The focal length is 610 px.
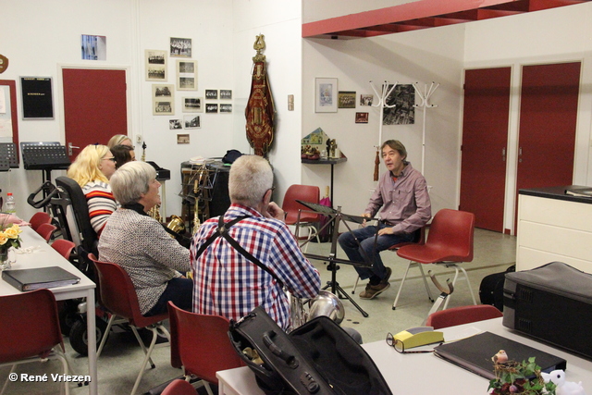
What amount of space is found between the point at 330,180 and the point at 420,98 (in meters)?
1.76

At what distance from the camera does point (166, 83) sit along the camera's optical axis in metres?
8.42

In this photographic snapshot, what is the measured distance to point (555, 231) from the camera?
4.59 m

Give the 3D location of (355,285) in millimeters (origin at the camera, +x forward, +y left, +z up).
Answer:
(5492, -540, -796)

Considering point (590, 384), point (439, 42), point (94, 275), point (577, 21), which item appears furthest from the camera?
point (439, 42)

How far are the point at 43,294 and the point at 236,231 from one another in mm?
1015

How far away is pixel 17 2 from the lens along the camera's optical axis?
7426 millimetres

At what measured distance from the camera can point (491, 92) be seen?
818 centimetres

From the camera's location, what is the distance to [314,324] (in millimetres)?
1994

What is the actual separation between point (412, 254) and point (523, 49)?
4.19 m

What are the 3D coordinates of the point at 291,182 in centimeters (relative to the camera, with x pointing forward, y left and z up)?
(763, 5, 19)

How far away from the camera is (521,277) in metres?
2.22

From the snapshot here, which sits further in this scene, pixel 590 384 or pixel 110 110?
pixel 110 110

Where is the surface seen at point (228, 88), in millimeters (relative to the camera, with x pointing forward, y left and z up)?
(8898, 998, 1602)

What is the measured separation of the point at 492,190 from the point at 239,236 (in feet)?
21.3

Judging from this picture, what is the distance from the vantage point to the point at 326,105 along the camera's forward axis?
7438mm

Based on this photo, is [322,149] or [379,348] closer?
[379,348]

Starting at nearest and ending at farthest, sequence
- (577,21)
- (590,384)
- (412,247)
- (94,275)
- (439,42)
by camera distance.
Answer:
(590,384) < (94,275) < (412,247) < (577,21) < (439,42)

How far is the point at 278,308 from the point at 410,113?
5.95 meters

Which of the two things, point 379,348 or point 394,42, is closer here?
point 379,348

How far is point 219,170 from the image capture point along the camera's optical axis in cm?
777

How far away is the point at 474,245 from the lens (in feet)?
24.6

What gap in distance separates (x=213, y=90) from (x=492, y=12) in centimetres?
438
